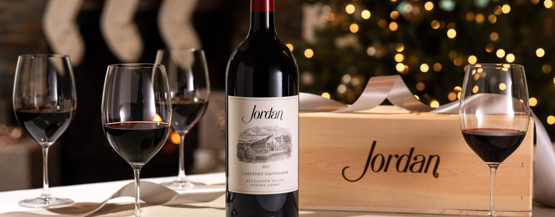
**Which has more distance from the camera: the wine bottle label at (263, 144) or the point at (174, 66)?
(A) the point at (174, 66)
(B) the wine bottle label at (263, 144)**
(A)

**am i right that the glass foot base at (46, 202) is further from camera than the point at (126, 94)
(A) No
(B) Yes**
(B)

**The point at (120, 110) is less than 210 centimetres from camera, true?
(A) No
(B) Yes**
(B)

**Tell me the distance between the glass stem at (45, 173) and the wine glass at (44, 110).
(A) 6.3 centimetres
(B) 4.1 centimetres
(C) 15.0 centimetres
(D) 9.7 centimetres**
(D)

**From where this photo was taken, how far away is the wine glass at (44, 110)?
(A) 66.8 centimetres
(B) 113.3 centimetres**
(B)

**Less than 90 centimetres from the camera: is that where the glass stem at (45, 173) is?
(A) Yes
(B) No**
(B)

